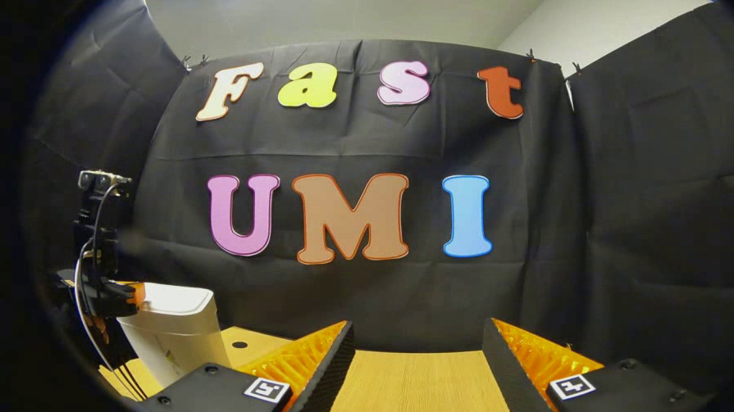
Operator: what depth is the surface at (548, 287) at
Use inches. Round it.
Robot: The depth is 28 in.
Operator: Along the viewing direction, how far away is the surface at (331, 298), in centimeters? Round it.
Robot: Roughly 82 cm.
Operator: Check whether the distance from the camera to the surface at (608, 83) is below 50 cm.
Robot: no
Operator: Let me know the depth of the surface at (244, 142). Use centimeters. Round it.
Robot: About 89 cm.
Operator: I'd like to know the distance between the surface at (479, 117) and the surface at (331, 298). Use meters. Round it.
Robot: Straight line: 0.87 m.
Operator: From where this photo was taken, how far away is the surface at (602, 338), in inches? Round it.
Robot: Close to 22 in.
